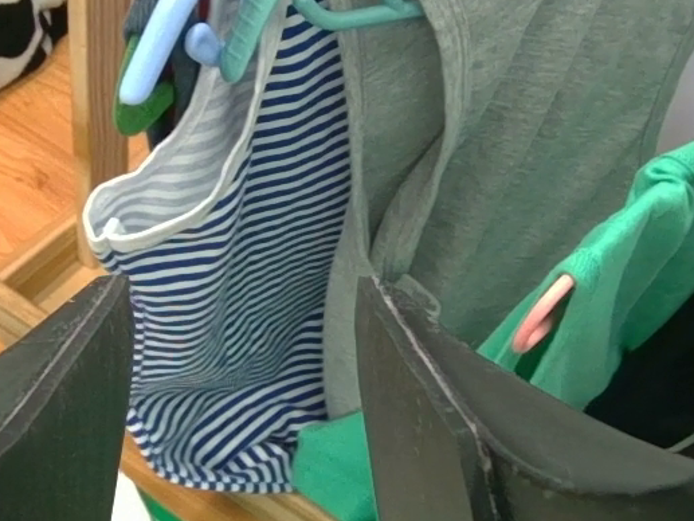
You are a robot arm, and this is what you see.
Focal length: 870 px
Which sits closer to the camera, the point at (x=12, y=406) or the point at (x=572, y=46), in this frame?
Options: the point at (x=12, y=406) | the point at (x=572, y=46)
=> the point at (x=12, y=406)
How far does the camera sit from the point at (x=236, y=293)?
Options: 0.237 metres | 0.786 metres | 0.130 metres | 0.432 metres
=> 0.432 metres
How far do you reckon the point at (x=12, y=406) is from the point at (x=572, y=46)?
Options: 0.208 metres | 0.126 metres | 0.344 metres
=> 0.344 metres
